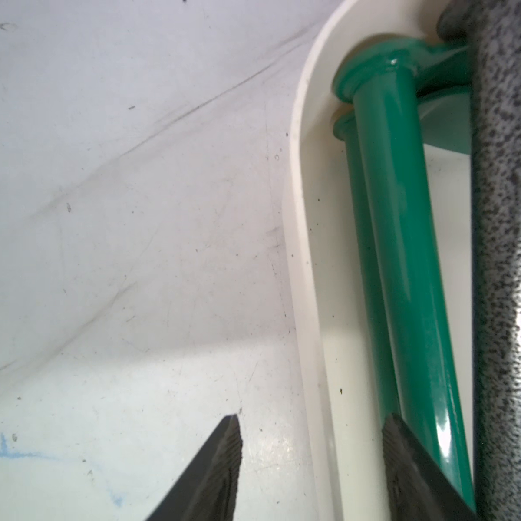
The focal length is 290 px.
pointing at the speckled grey metal hoe at (516, 29): required horizontal and vertical move
(in centimetres) Leave out the unit. Positive means right and up.
Answer:
5, 10
